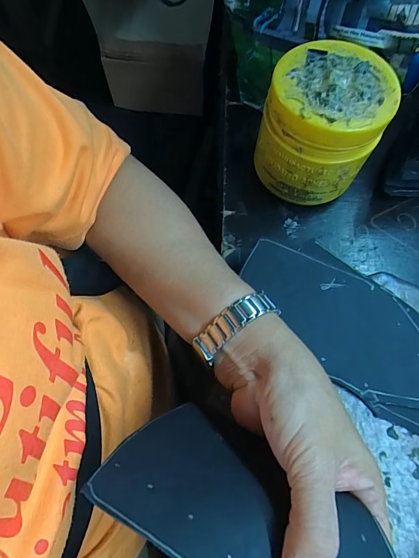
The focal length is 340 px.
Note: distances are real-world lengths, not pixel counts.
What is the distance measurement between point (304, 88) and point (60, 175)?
6.84 inches

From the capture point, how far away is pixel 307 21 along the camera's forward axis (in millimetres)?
284

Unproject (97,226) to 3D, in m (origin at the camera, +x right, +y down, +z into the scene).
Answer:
(-0.084, -0.039, 0.255)

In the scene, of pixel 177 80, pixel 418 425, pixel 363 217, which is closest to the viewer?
pixel 418 425

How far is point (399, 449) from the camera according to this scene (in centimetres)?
23.9

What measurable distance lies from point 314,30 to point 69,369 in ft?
1.060

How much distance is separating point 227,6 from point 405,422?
0.387 meters

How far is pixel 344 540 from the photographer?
0.157 meters

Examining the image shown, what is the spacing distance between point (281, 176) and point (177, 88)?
39.2cm

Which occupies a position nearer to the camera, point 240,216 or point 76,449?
point 76,449

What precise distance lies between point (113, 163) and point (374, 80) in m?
0.195

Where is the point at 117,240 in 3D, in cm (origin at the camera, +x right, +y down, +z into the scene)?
(-6.6, -2.8, 24.6)

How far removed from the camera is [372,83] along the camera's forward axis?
240 millimetres

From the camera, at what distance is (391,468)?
235 mm

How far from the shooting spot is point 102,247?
0.267 metres

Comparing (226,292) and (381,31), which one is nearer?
(226,292)

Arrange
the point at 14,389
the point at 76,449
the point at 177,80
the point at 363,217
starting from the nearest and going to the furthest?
the point at 14,389 < the point at 76,449 < the point at 363,217 < the point at 177,80

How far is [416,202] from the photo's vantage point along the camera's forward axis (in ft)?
1.045

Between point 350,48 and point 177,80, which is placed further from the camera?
point 177,80

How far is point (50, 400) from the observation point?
0.565ft

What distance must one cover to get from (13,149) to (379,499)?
0.840ft

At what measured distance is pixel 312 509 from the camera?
147 millimetres

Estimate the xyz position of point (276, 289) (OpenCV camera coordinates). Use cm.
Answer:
(5.2, 0.8, 26.7)
